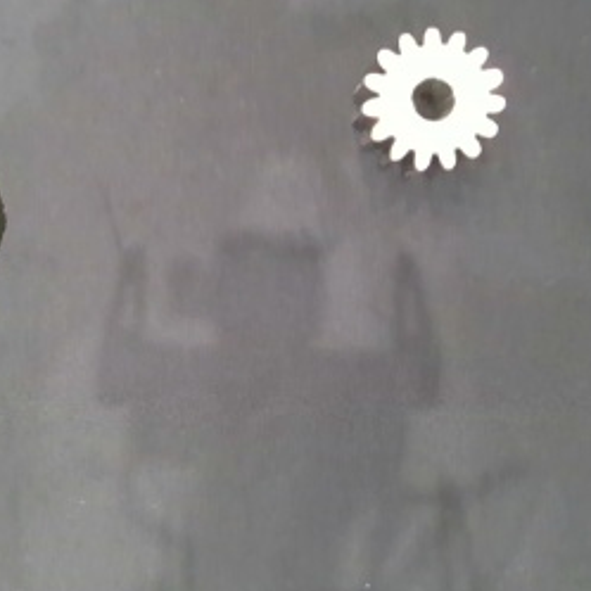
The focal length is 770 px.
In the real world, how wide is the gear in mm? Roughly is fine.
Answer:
Best guess: 46 mm.
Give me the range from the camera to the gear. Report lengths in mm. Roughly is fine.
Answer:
Somewhere near 294 mm.
